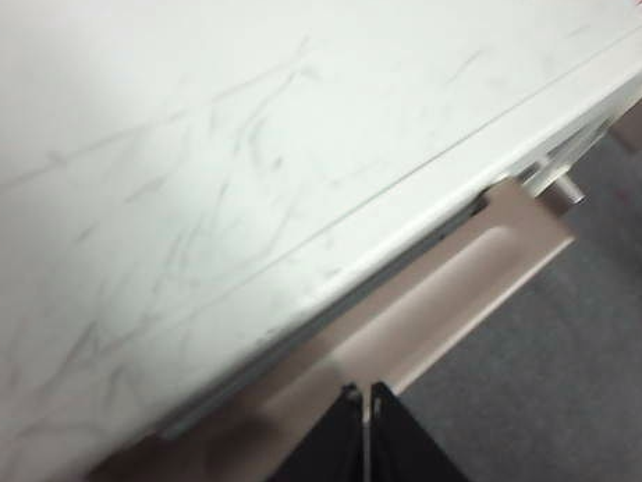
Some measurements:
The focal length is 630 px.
Q1. Range to point (231, 394), in cm?
A1. around 13.7cm

Q2. Range to point (110, 204), in cm?
A2. around 13.7cm

Q3. Range to point (244, 212), in cm?
A3. around 14.2cm

Q4. Range to point (411, 94), in cm?
A4. around 16.8cm

